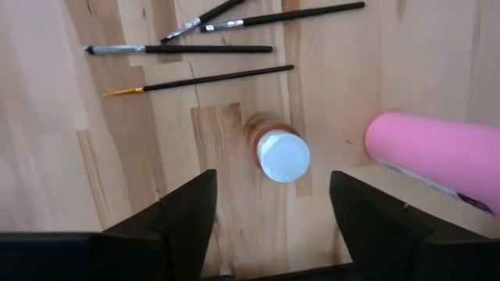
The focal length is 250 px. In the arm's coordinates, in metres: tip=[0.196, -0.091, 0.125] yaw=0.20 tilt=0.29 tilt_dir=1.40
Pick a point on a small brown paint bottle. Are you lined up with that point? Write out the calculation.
Small brown paint bottle: at (278, 148)
Going straight down, the gripper lands at: (265, 175)
Offset right in the image ≈ 0.007 m
Offset up in the image ≈ 0.014 m
Image right, in the arm's axes = (cos(yaw), sin(yaw)) = (cos(0.20), sin(0.20)) = (0.980, 0.199)
Image up, in the arm's axes = (-sin(yaw), cos(yaw)) = (-0.199, 0.980)
Move = offset right × image right + offset up × image up = 0.007 × (0.980, 0.199) + 0.014 × (-0.199, 0.980) = (0.004, 0.015) m
Goal = tip + move = (0.196, -0.091) + (0.004, 0.015) = (0.200, -0.076) m
Distance to move = √(0.004² + 0.015²) = 0.016 m
Lined up (within 0.02 m)? 0.016 < 0.02, so yes
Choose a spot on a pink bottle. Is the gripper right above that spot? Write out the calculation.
Pink bottle: at (437, 156)
Going straight down, the gripper lands at: (265, 175)
Offset right in the image ≈ 0.110 m
Offset up in the image ≈ 0.006 m
Image right, in the arm's axes = (cos(yaw), sin(yaw)) = (cos(0.20), sin(0.20)) = (0.980, 0.199)
Image up, in the arm's axes = (-sin(yaw), cos(yaw)) = (-0.199, 0.980)
Move = offset right × image right + offset up × image up = 0.110 × (0.980, 0.199) + 0.006 × (-0.199, 0.980) = (0.107, 0.028) m
Goal = tip + move = (0.196, -0.091) + (0.107, 0.028) = (0.303, -0.063) m
Distance to move = √(0.107² + 0.028²) = 0.111 m
Lined up (within 0.02 m)? 0.111 ≥ 0.02, so no
